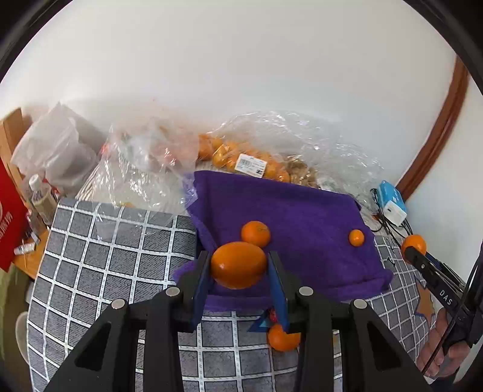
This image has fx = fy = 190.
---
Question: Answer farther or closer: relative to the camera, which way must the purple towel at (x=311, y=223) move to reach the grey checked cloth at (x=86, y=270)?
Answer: closer

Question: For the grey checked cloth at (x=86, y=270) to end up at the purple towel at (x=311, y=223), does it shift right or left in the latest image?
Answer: right

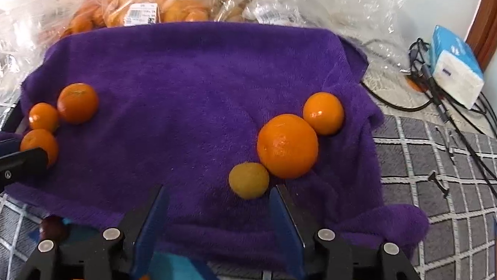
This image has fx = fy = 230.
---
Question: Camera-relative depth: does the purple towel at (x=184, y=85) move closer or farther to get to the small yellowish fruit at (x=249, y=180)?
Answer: closer

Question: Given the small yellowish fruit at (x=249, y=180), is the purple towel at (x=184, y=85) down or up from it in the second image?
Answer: up

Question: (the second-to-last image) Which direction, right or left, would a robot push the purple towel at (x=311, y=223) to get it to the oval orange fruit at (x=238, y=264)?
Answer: left

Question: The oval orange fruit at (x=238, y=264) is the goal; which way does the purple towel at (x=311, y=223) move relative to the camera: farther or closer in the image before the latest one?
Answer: closer

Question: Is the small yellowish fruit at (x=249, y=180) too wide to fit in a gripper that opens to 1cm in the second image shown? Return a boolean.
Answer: true

